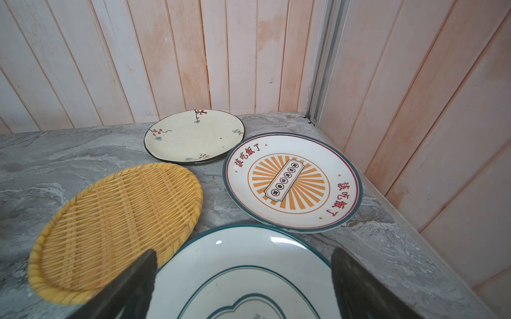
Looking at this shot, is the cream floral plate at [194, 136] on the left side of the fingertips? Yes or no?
Yes
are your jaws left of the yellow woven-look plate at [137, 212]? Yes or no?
No
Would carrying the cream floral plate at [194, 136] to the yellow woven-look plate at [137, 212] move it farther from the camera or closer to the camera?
Closer
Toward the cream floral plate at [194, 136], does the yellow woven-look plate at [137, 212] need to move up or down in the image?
Up
